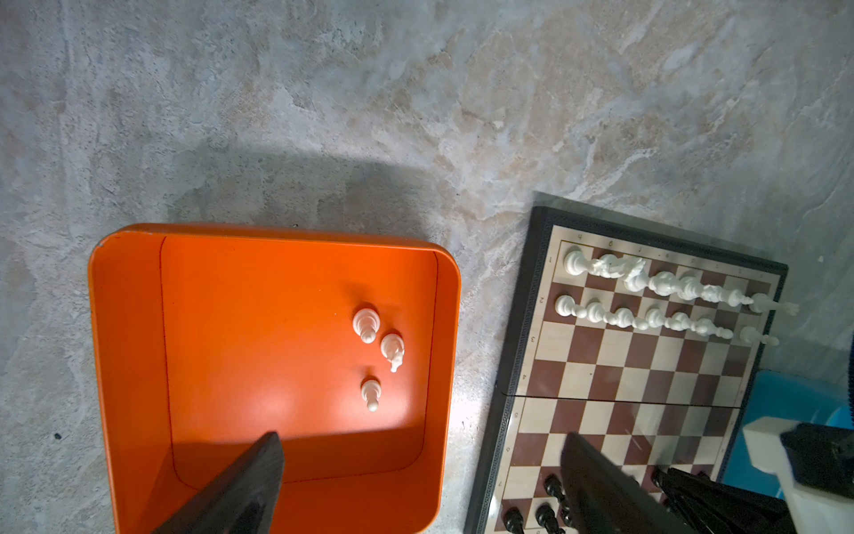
**you're the gripper. is the white pawn at column 567, row 308 less than 13 inches from your fingertips?
Options: Yes | No**
Yes

**whats the distance to the orange tray at column 232, row 353 from the gripper fingers
Options: 2.6 inches | 6.9 inches | 4.3 inches**
6.9 inches

**From the tips of the fingers, how far is it to the board at column 650, row 390?
Options: 7.0 inches | 11.7 inches**
11.7 inches

